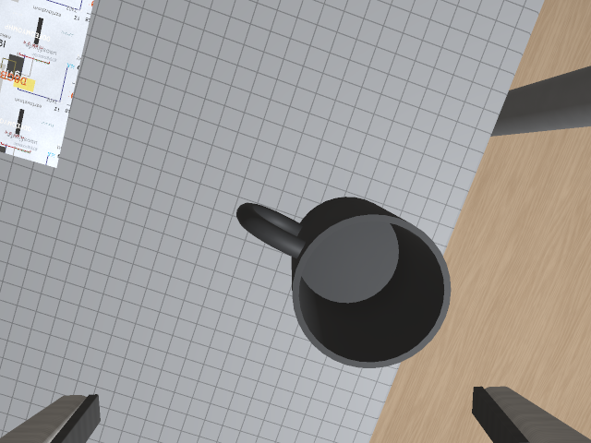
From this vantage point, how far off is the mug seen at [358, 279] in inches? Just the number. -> 11.4
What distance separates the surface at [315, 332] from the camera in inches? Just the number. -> 8.4
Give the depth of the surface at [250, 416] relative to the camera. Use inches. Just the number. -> 12.1
